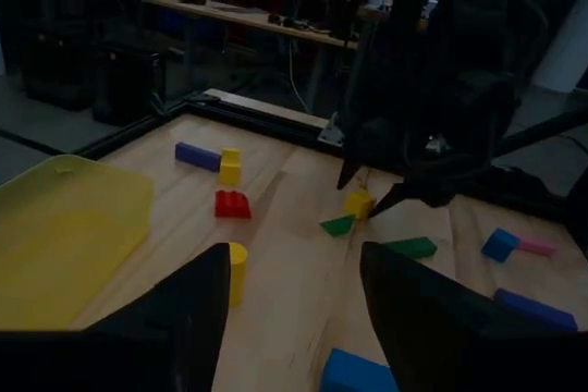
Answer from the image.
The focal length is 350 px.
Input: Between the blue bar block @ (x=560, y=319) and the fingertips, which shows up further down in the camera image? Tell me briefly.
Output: In the camera image, the blue bar block @ (x=560, y=319) appears further down.
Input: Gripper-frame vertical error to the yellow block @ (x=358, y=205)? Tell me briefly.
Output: You'd move 0.118 m down.
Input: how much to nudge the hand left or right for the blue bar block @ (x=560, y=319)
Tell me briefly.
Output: Best guess: 0.306 m right.
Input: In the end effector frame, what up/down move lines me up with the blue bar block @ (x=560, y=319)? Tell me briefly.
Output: Target offset 0.195 m down.
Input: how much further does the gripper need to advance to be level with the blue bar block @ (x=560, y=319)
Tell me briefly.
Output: 0.214 m in the pointing direction.
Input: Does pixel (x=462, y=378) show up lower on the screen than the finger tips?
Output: Yes.
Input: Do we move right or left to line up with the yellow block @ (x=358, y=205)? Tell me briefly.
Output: I'd say right.
